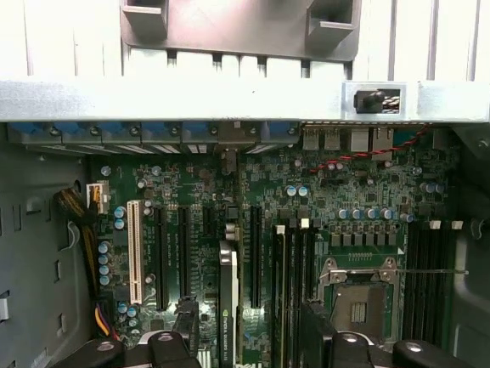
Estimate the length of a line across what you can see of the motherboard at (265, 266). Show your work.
Physical size ~ 31.3 cm
Opposite edges: (101, 290), (448, 240)
Size in pixels = sqrt((448 - 101)**2 + (290 - 240)**2) = 351 px
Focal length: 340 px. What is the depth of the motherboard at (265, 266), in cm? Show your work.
Depth = focal length * physical size / size in pixels = 340 * 31.3 / 351 = 30.3 cm
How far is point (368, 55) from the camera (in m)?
0.30
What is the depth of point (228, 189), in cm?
28.7
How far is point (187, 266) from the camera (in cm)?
28.8
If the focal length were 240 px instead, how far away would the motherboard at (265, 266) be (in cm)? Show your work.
Depth = focal length * physical size / size in pixels = 240 * 31.3 / 351 = 21.4 cm
